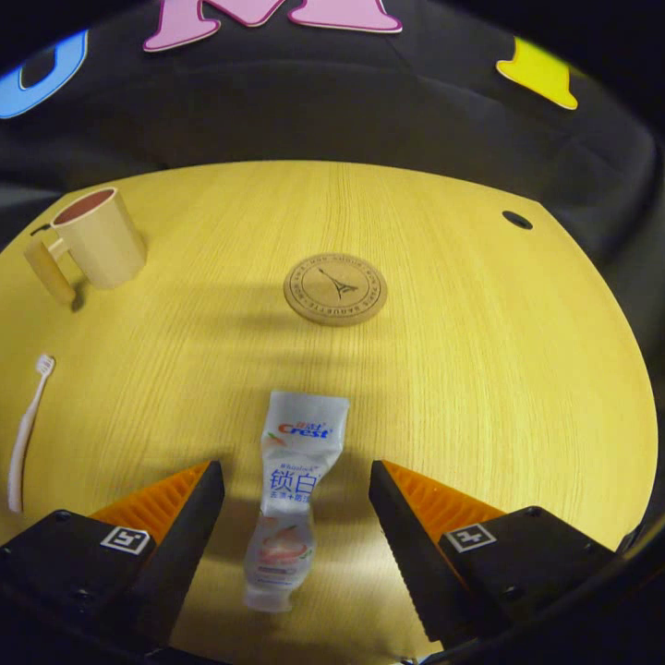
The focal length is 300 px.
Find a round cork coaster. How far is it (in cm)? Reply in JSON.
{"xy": [334, 287], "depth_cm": 25.5}
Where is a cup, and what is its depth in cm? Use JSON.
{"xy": [101, 238], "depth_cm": 22.0}
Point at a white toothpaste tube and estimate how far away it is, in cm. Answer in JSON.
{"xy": [285, 523], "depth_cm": 12.0}
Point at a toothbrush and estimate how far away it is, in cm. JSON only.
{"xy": [43, 361], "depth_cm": 21.1}
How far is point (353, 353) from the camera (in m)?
0.22
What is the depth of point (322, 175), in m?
0.41
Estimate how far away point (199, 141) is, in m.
0.40
